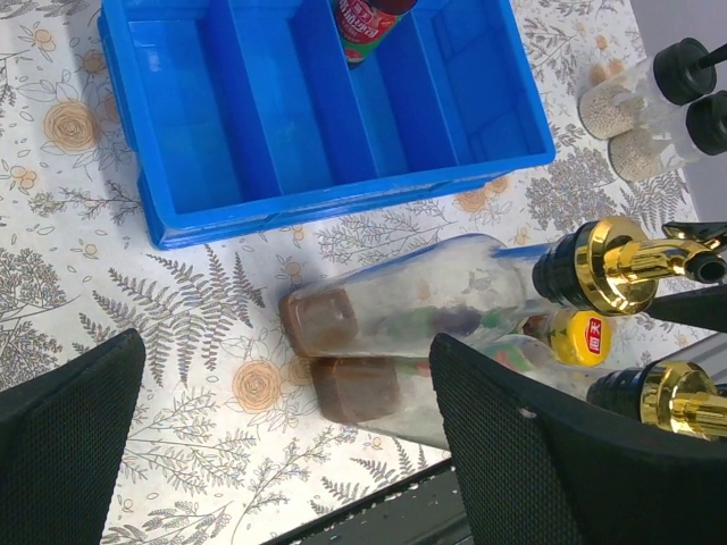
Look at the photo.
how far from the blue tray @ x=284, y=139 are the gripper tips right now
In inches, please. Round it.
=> 12
